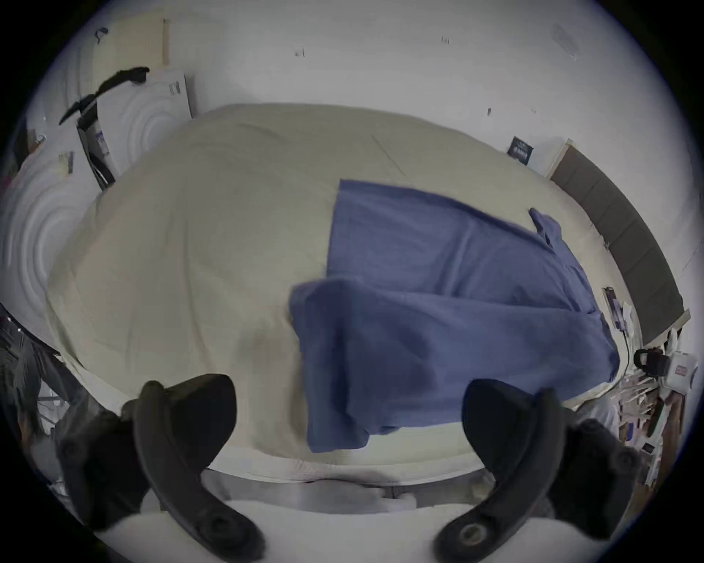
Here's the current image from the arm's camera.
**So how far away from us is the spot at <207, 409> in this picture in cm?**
The spot at <207, 409> sits about 5 cm away.

